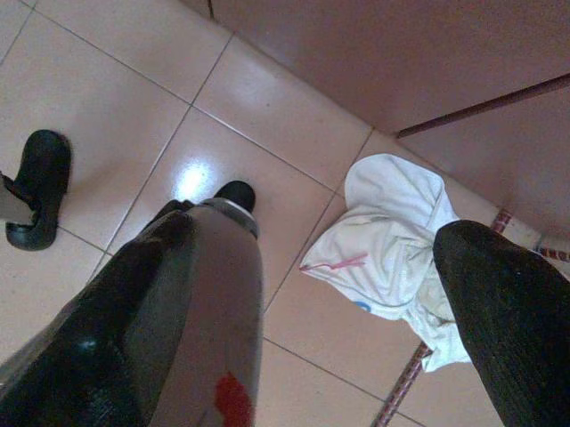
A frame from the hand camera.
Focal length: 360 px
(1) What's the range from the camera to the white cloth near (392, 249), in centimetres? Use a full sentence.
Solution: The photo places the white cloth near (392, 249) at a depth of 64.0 centimetres.
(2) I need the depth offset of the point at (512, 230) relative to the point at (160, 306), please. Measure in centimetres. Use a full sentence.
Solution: The offset in depth of the point at (512, 230) relative to the point at (160, 306) is 61.4 centimetres.
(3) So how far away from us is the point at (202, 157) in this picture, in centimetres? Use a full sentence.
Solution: The camera's distance to the point at (202, 157) comes out to 63.5 centimetres.
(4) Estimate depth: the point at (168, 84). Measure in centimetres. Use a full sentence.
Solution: The estimated depth of the point at (168, 84) from the camera is 60.0 centimetres.
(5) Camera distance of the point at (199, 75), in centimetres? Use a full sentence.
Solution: Looking through the camera, the point at (199, 75) is about 60.0 centimetres away.
